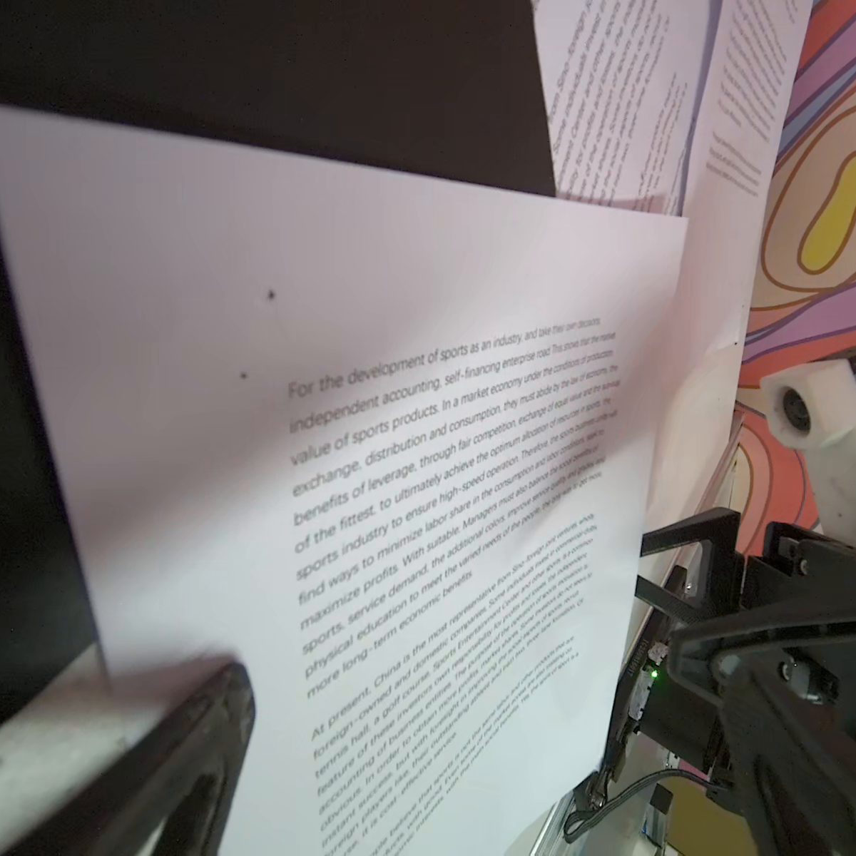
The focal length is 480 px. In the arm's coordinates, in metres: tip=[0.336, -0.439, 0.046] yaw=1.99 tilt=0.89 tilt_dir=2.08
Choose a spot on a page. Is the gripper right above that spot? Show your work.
Page: pixel (343, 361)
Where the gripper would land: (350, 599)
Offset right in the picture ~ 0.005 m
Offset up in the picture ~ 0.056 m
Picture right, in the arm's axes = (cos(yaw), sin(yaw)) = (cos(1.99), sin(1.99)) = (-0.407, 0.913)
Picture up, in the arm's axes = (-sin(yaw), cos(yaw)) = (-0.913, -0.407)
Move = offset right * picture right + offset up * picture up = 0.005 * (-0.407, 0.913) + 0.056 * (-0.913, -0.407) = (-0.053, -0.018) m
Goal = tip + move = (0.336, -0.439) + (-0.053, -0.018) = (0.283, -0.457) m
Length of the move = sqrt((-0.053)**2 + (-0.018)**2) = 0.056 m
Lined up (within 0.02 m)? 0.056 >= 0.02, so no
